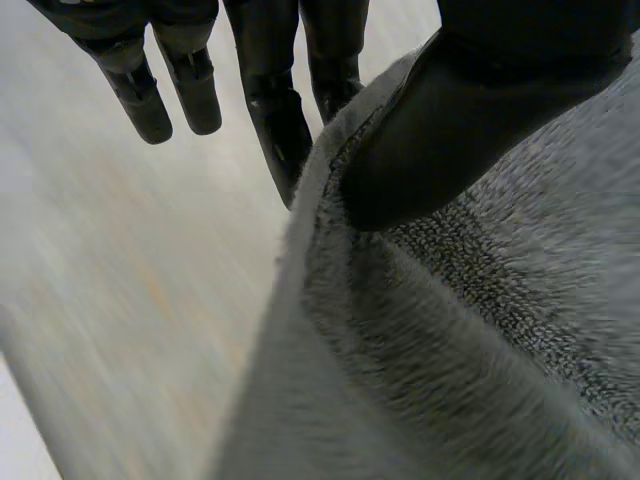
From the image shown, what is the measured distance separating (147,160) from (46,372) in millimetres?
347

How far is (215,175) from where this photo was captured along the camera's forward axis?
0.635m

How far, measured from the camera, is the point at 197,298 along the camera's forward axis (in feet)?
1.924

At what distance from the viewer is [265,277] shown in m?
0.598

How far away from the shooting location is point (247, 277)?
59.8 cm

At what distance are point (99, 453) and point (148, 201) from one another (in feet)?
1.199

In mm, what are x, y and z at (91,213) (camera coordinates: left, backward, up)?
(361, -613, 47)

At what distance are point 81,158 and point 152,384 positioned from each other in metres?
0.380

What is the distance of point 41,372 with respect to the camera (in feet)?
1.812

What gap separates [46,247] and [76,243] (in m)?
0.045

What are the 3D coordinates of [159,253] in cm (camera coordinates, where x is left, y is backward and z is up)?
(24.8, -60.1, -1.6)

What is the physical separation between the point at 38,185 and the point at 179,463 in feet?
1.570

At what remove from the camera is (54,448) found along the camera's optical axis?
20.83 inches

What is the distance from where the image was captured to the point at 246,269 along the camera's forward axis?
0.600 meters

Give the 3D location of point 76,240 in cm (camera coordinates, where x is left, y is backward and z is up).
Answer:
(37.7, -60.2, 0.4)

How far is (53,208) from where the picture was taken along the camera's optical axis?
613 millimetres

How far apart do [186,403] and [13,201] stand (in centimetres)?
42.0

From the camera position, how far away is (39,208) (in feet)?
2.008
